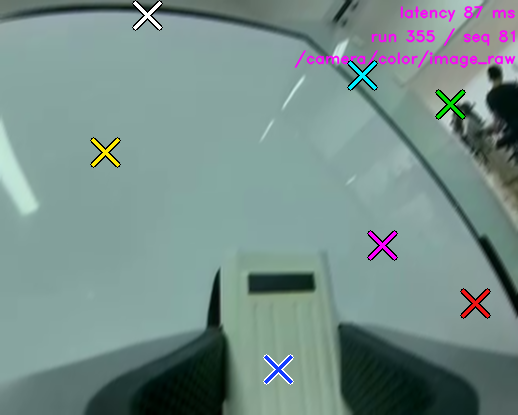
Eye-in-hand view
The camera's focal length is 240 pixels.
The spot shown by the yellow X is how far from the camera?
about 13.8 cm
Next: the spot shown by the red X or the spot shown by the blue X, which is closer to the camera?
the spot shown by the blue X
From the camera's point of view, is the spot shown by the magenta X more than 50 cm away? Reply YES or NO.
NO
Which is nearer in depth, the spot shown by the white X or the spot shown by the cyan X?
the spot shown by the white X
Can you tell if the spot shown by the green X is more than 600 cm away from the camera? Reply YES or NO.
NO
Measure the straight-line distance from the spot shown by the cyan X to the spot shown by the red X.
about 88.8 cm
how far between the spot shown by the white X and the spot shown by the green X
about 384.2 cm
